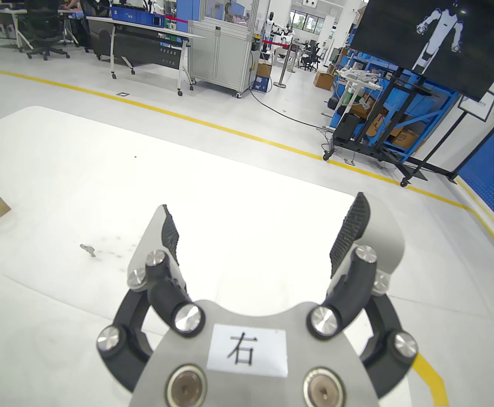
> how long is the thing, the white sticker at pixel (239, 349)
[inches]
close to 0.8 inches
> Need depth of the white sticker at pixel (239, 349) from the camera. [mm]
50 millimetres or so.
